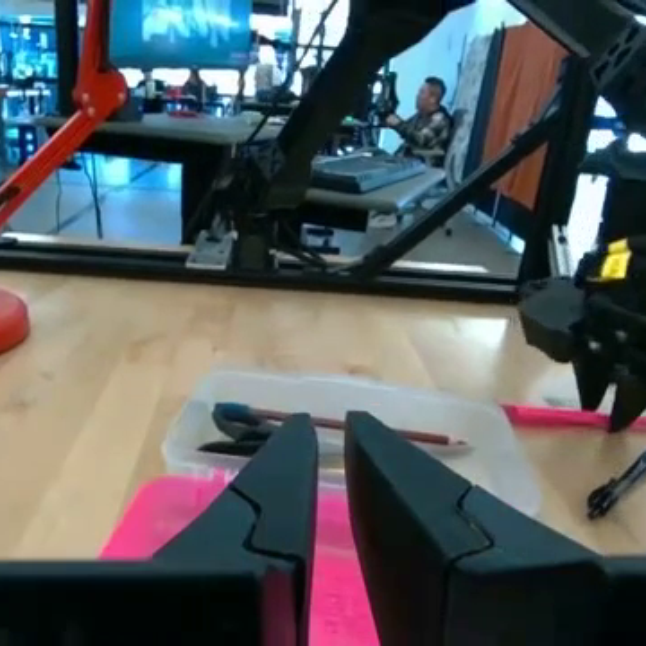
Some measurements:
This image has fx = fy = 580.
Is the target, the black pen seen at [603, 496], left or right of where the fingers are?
Right
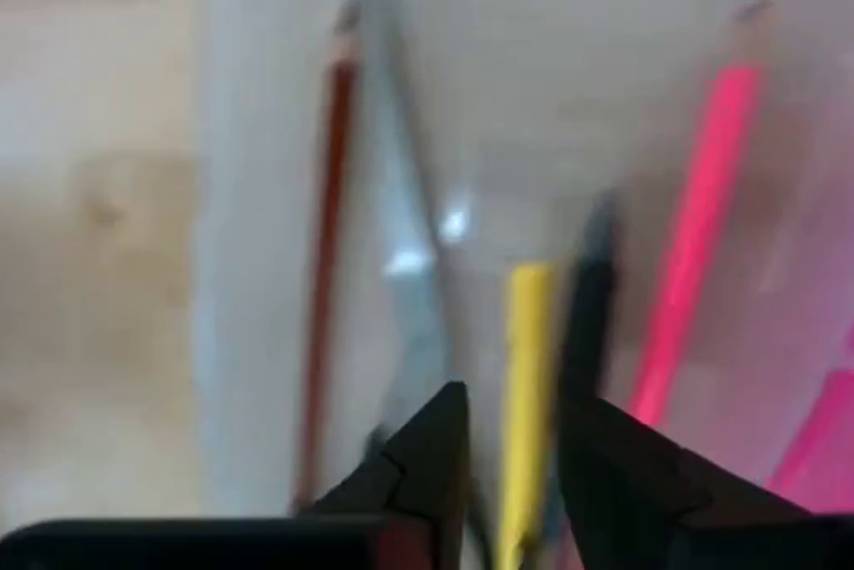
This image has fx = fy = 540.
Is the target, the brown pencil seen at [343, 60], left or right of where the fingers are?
Left
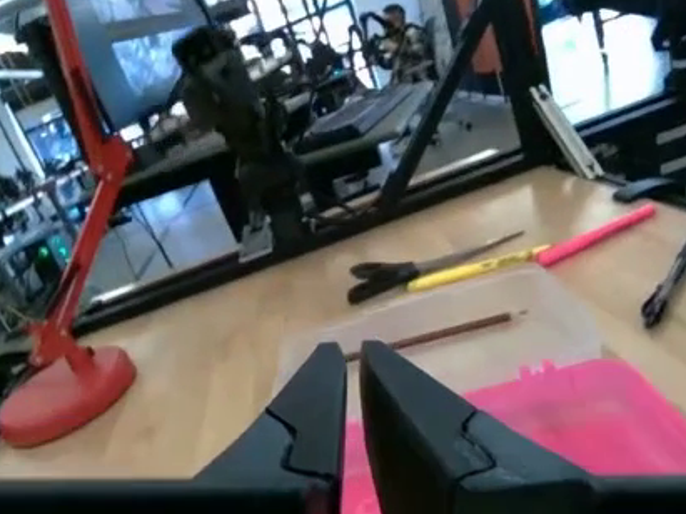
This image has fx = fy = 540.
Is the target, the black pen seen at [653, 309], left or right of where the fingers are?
Right
